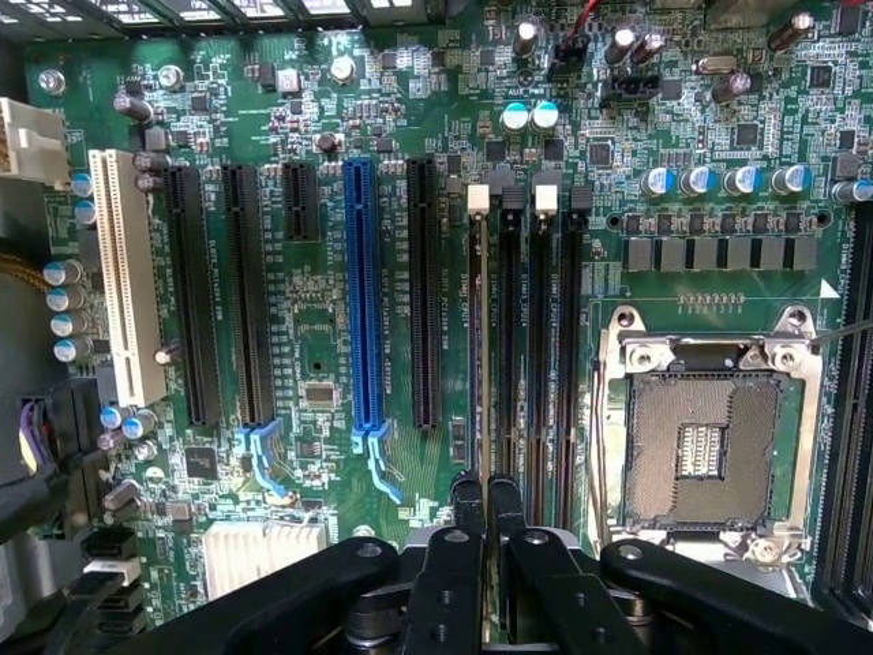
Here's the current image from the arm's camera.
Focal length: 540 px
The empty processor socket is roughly 48 millimeters across.
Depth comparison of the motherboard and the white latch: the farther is the motherboard.
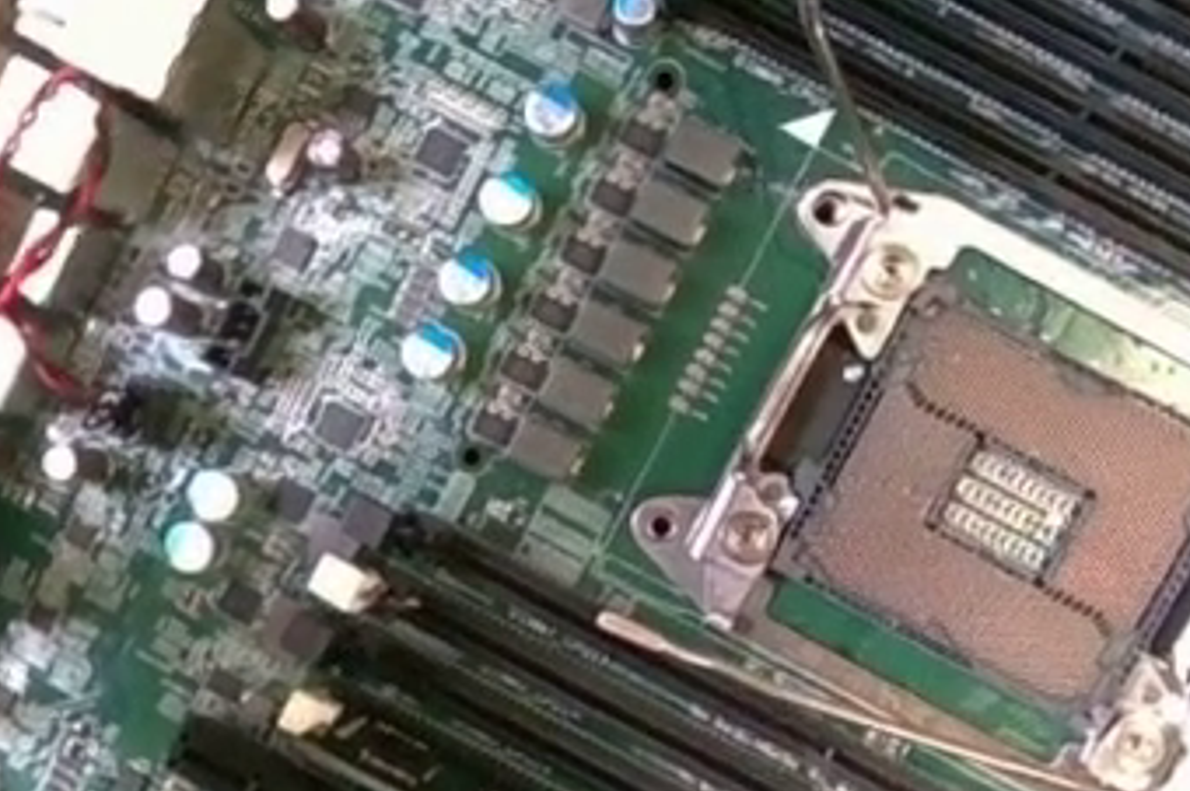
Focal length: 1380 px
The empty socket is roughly 57 millimeters across.
